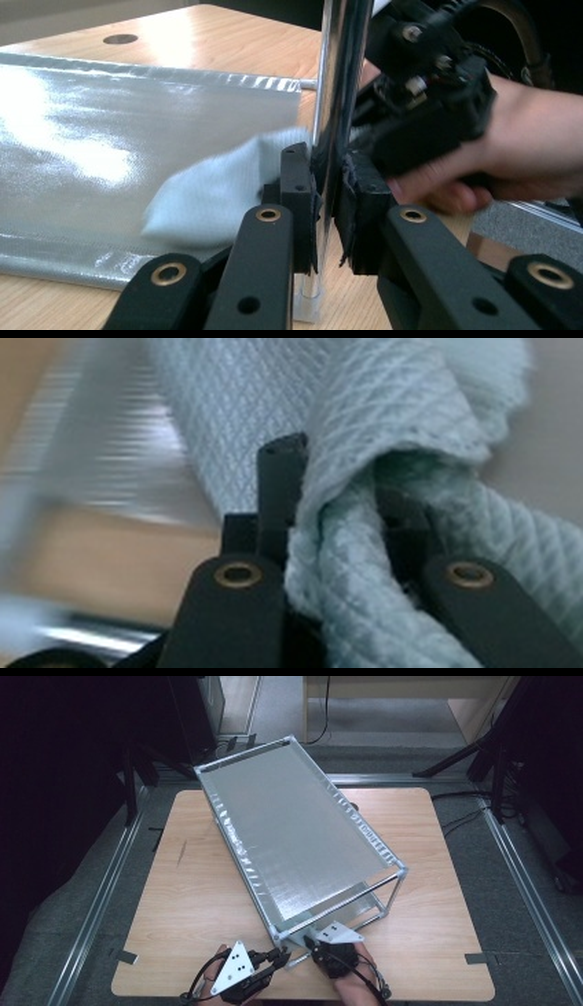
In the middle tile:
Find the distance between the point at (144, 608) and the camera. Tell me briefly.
Approximately 0.108 meters.
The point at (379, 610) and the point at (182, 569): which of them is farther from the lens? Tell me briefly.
The farther one is the point at (182, 569).
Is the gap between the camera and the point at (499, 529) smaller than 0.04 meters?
no
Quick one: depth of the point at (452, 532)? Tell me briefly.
Approximately 0.085 meters.
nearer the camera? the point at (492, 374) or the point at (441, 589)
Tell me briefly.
The point at (441, 589), by the look of it.
